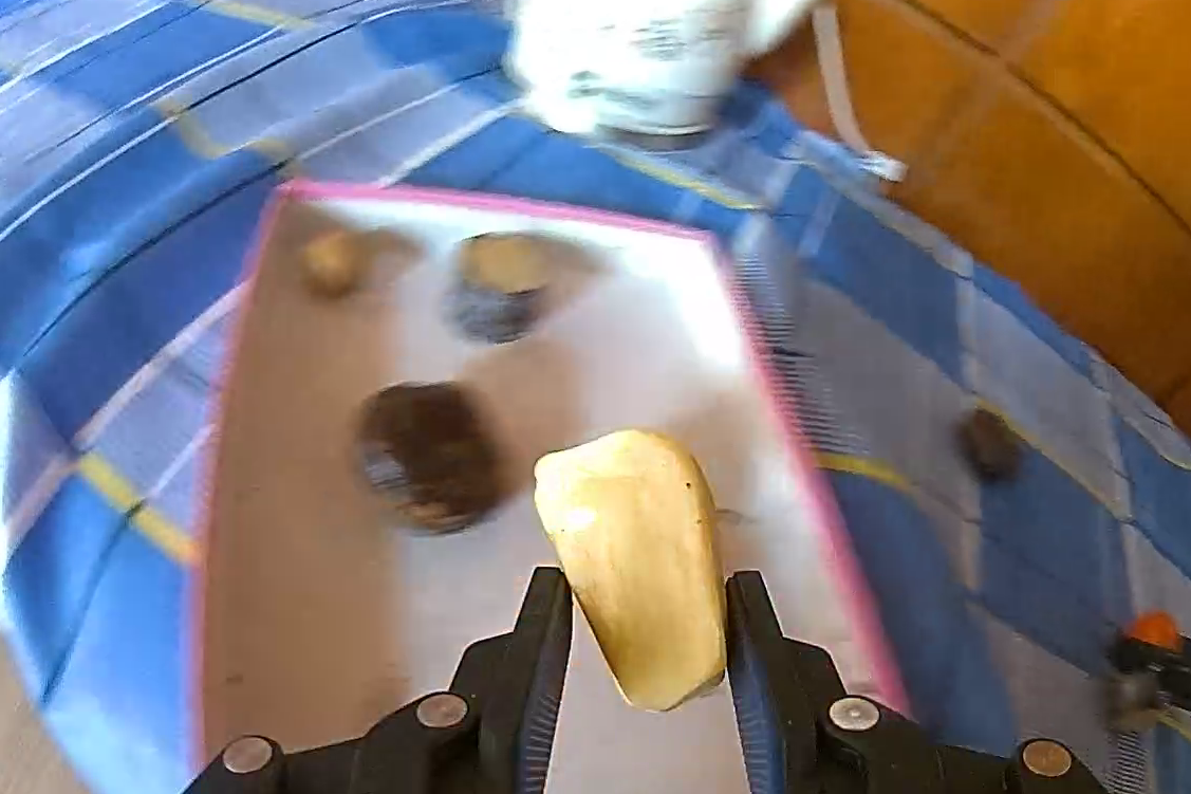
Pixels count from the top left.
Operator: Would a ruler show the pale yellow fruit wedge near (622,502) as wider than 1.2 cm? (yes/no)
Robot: yes
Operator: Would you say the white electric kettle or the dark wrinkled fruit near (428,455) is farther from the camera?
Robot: white electric kettle
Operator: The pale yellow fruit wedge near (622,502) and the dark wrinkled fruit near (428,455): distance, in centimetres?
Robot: 8.4
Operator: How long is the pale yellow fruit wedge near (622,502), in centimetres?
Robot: 4.6
